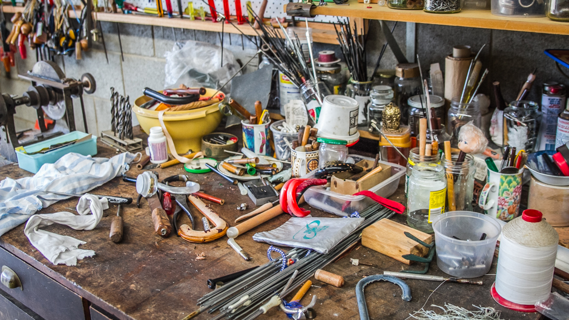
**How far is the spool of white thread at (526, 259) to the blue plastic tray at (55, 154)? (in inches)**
51.5 in or so.

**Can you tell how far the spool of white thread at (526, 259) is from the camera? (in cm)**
The spool of white thread at (526, 259) sits about 138.5 cm away.

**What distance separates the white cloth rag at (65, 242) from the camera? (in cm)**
It's about 164.9 cm away.

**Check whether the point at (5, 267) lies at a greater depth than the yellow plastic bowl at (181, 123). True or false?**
false

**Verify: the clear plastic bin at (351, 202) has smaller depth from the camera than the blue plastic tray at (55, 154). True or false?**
true

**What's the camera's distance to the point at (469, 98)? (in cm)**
The point at (469, 98) sits about 189.7 cm away.

